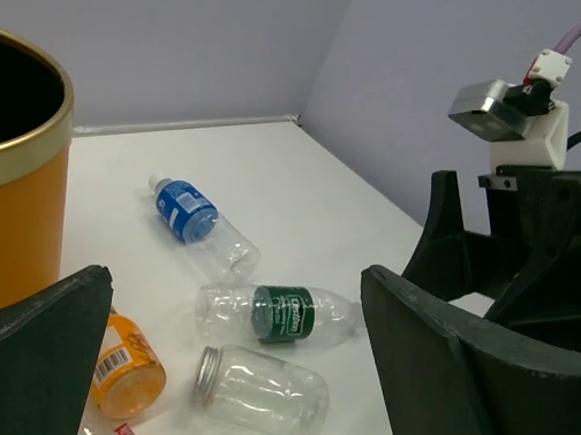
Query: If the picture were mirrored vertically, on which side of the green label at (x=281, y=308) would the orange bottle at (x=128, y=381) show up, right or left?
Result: Left.
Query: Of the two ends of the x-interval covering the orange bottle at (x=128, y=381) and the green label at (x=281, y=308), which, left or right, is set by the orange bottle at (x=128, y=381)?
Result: Left.
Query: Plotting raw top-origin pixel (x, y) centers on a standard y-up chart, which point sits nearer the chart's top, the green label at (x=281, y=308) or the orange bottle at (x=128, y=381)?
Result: The orange bottle.
